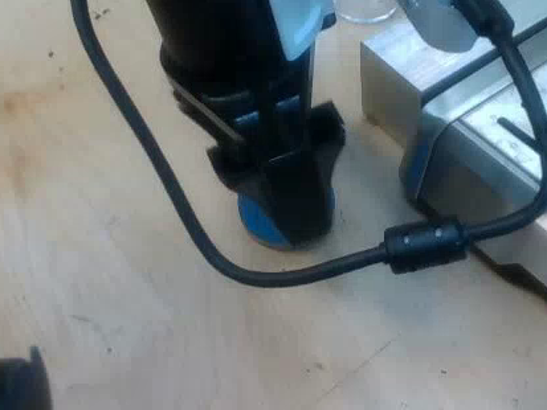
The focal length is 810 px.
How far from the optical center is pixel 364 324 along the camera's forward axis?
38.3 cm

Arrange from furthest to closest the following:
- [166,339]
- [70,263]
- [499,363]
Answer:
1. [70,263]
2. [166,339]
3. [499,363]

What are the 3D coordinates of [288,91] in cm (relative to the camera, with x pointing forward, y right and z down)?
(30.8, 0.6, -4.3)

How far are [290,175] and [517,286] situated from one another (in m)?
0.135

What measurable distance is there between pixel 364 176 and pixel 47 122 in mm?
197

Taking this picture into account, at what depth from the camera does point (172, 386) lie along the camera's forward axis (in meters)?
0.376

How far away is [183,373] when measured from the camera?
37.9 cm

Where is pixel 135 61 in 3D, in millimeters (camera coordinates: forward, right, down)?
(525, -87, -91)

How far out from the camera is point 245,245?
16.62 inches

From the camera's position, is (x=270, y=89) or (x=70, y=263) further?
(x=70, y=263)

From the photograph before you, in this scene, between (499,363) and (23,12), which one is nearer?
(499,363)

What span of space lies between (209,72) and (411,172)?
0.448ft

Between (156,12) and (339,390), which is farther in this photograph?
(339,390)

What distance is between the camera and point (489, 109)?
384 millimetres

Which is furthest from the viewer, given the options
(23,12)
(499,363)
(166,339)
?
(23,12)

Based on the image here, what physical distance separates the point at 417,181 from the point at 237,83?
131 millimetres

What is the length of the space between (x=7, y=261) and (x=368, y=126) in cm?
21.1

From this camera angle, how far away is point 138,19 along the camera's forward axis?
55.1cm

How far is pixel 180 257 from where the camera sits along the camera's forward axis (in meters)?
0.422

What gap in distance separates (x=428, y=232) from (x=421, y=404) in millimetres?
98

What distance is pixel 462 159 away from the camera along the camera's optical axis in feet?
1.221

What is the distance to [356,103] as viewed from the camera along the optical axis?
477 mm

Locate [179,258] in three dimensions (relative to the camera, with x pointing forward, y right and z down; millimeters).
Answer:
(422, -49, 28)
